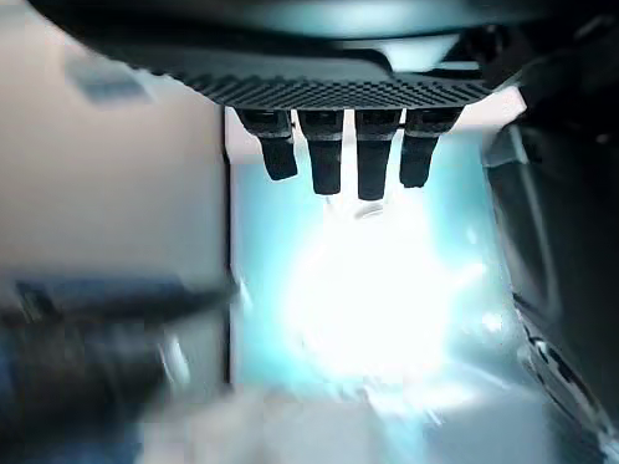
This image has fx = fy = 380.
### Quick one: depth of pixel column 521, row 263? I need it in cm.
6.9 centimeters

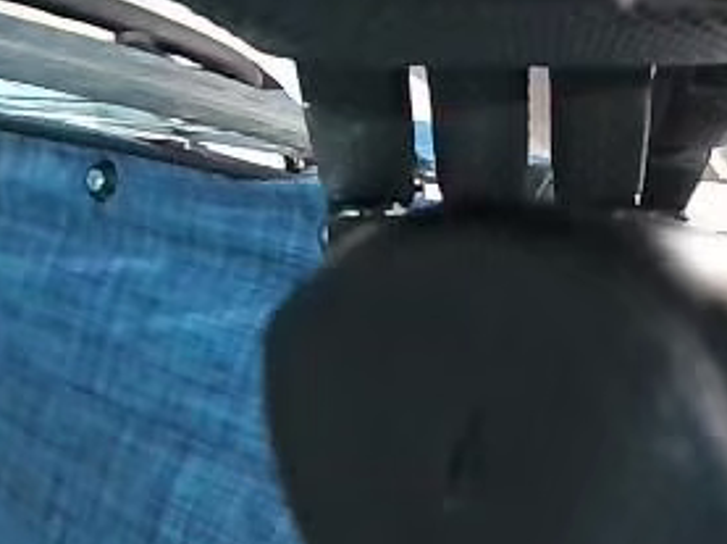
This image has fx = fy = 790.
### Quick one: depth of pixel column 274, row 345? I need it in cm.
6.4 centimeters

